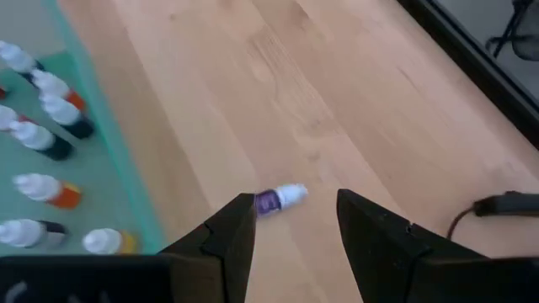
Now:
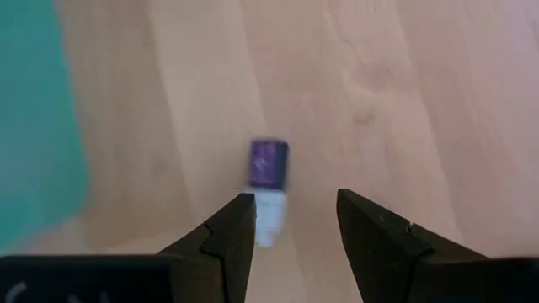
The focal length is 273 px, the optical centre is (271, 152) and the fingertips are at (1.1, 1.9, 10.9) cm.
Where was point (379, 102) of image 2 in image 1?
[321, 144]
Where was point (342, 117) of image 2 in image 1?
[300, 157]
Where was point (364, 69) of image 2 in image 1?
[304, 126]
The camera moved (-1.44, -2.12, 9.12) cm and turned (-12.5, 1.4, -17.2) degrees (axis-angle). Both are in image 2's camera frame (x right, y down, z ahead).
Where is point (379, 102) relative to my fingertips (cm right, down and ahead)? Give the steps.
In image 1: (321, 144)
Lens distortion: small
With the camera's turn undone = (321, 144) rotated by (12.5, -1.4, 17.2) degrees = (324, 99)
Disparity in x = 324 - 379 = -55 px
Pixels from centre = 324 - 271 = 53 px
Depth = (focal length * move right - pixels from centre * move ahead) / disparity = (273 * (-1.44) - 53 * 9.12) / (-55) = (-393.12 - 483.36) / (-55) = -876.48 / (-55) = 15.9 cm
Right of the camera = (x - centre x) * depth / focal length = (379 - 271) * 15.9 / 273 = 6.3 cm
Down from the camera = (y - centre y) * depth / focal length = (102 - 152) * 15.9 / 273 = -2.9 cm
Offset = (right, down, depth) - fingertips = (6.3, -2.9, 15.9) - (1.1, 1.9, 10.9) = (5.2, -4.8, 5.0) cm
Between the fingers? no
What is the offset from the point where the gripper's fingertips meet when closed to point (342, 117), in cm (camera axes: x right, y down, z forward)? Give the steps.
In image 1: (300, 157)
Lens distortion: small
With the camera's turn undone = (300, 157) rotated by (12.5, -1.4, 17.2) degrees = (300, 105)
Disparity in x = 300 - 342 = -42 px
Pixels from centre = 300 - 271 = 29 px
Depth = (focal length * move right - pixels from centre * move ahead) / disparity = (273 * (-1.44) - 29 * 9.12) / (-42) = (-393.12 - 264.48) / (-42) = -657.6 / (-42) = 15.7 cm
Right of the camera = (x - centre x) * depth / focal length = (342 - 271) * 15.7 / 273 = 4.1 cm
Down from the camera = (y - centre y) * depth / focal length = (117 - 152) * 15.7 / 273 = -2.0 cm
Offset = (right, down, depth) - fingertips = (4.1, -2.0, 15.7) - (1.1, 1.9, 10.9) = (3.0, -3.9, 4.8) cm
Between the fingers? no
